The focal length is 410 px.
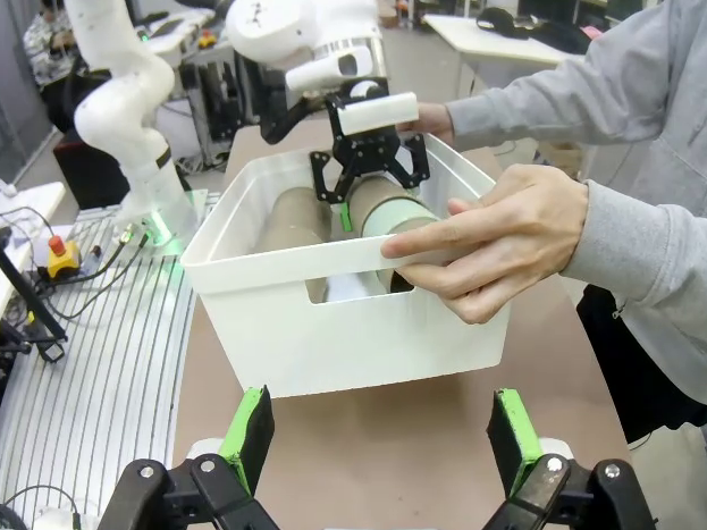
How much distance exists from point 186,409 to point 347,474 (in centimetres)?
23.3

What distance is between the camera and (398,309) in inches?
12.77

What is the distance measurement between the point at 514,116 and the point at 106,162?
2231 millimetres

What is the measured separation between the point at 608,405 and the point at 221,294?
0.519 metres

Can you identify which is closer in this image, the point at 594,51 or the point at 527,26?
the point at 594,51

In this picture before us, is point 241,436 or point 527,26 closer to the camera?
point 241,436

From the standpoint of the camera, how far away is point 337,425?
480 mm

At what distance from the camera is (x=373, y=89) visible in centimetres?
36.6

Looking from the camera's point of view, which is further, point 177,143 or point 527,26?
point 177,143

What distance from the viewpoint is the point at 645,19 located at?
35.5 cm

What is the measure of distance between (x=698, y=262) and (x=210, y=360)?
578 mm

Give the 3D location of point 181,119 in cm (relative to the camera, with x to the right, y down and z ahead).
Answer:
(-109.1, -93.2, 232.7)

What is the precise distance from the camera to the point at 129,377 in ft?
2.215

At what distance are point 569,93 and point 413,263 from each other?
15.61 inches

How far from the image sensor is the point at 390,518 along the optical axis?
397 millimetres

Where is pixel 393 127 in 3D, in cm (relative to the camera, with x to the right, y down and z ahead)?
(4.3, -15.1, 43.0)

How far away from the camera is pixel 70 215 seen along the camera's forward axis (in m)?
2.176

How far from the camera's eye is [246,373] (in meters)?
0.364

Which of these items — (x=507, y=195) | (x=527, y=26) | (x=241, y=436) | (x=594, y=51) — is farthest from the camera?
(x=527, y=26)

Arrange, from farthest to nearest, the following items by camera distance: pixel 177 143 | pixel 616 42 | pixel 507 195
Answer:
pixel 177 143
pixel 616 42
pixel 507 195

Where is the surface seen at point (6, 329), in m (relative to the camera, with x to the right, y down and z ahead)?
(-0.721, 0.124, 0.618)

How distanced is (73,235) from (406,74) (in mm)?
3588

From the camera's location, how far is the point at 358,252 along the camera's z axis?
0.944ft
